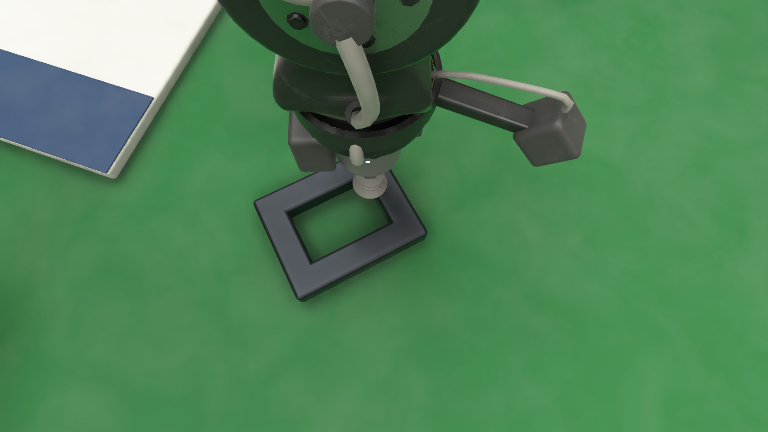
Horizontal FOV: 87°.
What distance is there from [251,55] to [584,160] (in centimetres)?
28.8

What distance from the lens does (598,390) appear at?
0.864 feet

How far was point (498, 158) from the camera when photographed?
319mm

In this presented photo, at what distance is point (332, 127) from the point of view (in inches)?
6.66

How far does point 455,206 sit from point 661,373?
173 millimetres

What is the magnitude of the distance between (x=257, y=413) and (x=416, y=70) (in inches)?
8.99

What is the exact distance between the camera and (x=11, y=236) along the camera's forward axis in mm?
297

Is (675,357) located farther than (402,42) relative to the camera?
Yes

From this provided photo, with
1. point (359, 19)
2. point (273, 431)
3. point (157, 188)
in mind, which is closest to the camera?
point (359, 19)

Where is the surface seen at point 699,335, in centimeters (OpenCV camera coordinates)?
(21.2, 8.0, 27.5)

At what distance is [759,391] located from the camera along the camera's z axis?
10.37 inches

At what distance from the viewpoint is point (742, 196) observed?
30.8 centimetres

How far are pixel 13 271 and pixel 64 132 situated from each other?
4.19 inches

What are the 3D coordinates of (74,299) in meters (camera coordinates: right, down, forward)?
(-0.213, 0.058, 0.282)

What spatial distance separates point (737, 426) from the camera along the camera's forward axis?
257mm

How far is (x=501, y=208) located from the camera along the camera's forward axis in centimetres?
30.5

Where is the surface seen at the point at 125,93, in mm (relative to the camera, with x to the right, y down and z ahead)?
(-204, -96, 322)

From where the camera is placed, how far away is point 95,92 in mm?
322

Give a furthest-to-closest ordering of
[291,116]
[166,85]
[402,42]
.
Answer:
1. [166,85]
2. [291,116]
3. [402,42]

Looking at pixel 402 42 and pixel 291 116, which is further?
pixel 291 116

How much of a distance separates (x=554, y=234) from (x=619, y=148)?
0.306 feet

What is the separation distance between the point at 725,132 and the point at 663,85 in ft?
0.196

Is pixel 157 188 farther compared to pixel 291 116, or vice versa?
pixel 157 188
